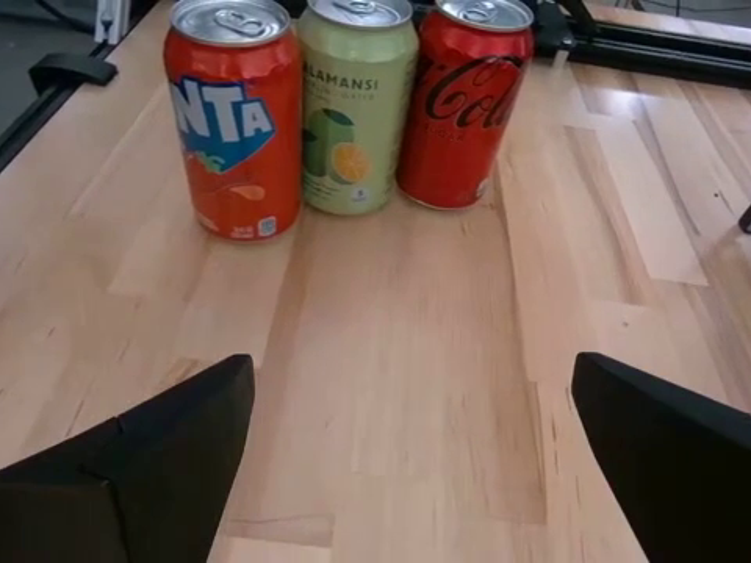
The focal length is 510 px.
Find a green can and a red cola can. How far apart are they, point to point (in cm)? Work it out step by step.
Green can: at (355, 32), depth: about 24.8 cm
Red cola can: at (474, 60), depth: about 26.6 cm
Difference across the image: about 6.3 cm
Depth difference = 26.6 - 24.8 = 1.8 cm
Total distance = sqrt(difference across the image^2 + depth difference^2) = sqrt(6.3^2 + 1.8^2) = 6.6 cm
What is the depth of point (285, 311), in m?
0.281
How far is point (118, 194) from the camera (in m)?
0.326
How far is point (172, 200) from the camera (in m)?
0.328
